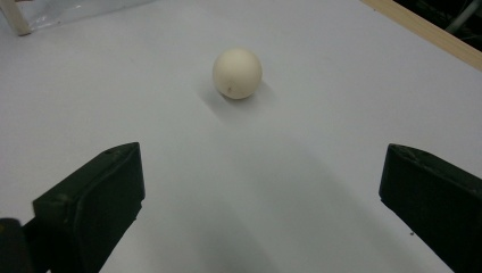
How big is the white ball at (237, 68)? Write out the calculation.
Real size ≈ 3.8 cm
Edges: (237, 48), (237, 98)
Size in pixels = 98 - 48 = 50 px
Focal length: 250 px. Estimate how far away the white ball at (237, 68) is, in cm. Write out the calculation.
Distance from the camera = focal length * real size / size in pixels = 250 * 3.8 / 50 = 19.0 cm
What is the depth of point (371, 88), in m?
0.236
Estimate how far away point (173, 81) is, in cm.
21.2
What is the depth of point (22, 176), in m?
0.154
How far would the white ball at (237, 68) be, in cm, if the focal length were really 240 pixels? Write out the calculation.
Distance from the camera = focal length * real size / size in pixels = 240 * 3.8 / 50 = 18.2 cm
